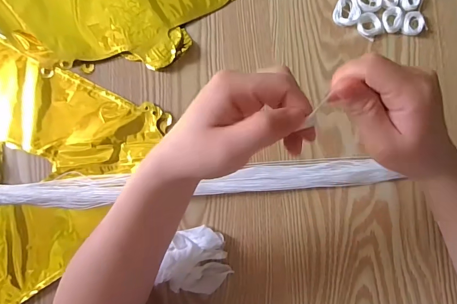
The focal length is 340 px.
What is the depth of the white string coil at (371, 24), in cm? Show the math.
Endpoints: (362, 13), (380, 34)
Real size ≈ 3.3 cm
Apparent size = sqrt((380 - 362)^2 + (34 - 13)^2) = 28 px
Depth = focal length * real size / apparent size = 340 * 3.3 / 28 = 40.1 cm
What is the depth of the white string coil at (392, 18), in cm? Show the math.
Endpoints: (392, 6), (392, 33)
Real size ≈ 3.2 cm
Apparent size = 33 - 6 = 27 px
Depth = focal length * real size / apparent size = 340 * 3.2 / 27 = 40.3 cm
